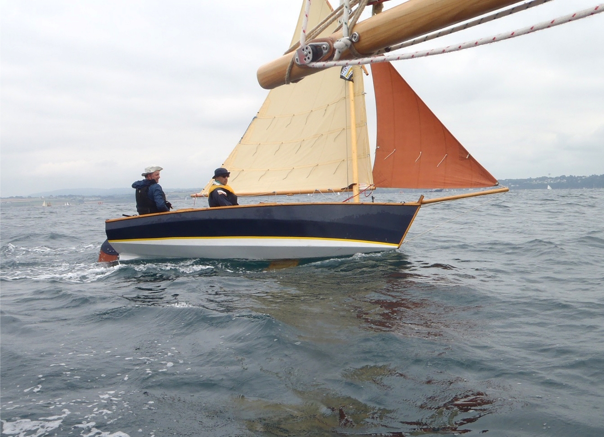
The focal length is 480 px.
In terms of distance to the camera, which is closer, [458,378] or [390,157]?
[458,378]

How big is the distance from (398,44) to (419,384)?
8.73 ft

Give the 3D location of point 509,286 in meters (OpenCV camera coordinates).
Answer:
(3.16, 1.03, 7.27)

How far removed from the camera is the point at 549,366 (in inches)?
165

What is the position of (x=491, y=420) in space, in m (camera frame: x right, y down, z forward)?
(1.31, 1.40, 3.29)

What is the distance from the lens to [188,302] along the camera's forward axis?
6801 millimetres

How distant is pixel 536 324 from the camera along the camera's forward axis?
5363 mm

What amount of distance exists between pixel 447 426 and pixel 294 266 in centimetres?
629

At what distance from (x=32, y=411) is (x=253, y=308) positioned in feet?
10.2

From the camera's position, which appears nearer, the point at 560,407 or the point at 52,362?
the point at 560,407

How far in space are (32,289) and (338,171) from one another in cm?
646

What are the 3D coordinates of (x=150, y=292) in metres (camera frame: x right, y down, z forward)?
(-2.46, 1.19, 7.70)

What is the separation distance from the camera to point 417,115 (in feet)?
30.9

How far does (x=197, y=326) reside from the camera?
5.67 metres

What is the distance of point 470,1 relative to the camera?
7.29 ft

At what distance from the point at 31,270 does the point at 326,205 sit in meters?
6.71

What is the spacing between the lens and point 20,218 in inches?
1481

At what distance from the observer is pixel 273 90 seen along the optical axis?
1202cm

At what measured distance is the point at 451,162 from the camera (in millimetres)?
9242

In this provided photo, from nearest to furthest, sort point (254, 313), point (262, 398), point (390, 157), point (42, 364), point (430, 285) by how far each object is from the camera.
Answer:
point (262, 398) < point (42, 364) < point (254, 313) < point (430, 285) < point (390, 157)

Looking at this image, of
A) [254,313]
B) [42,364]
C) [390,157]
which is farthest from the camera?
[390,157]

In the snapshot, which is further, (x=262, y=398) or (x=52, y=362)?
(x=52, y=362)

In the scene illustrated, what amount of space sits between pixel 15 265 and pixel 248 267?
19.5 feet
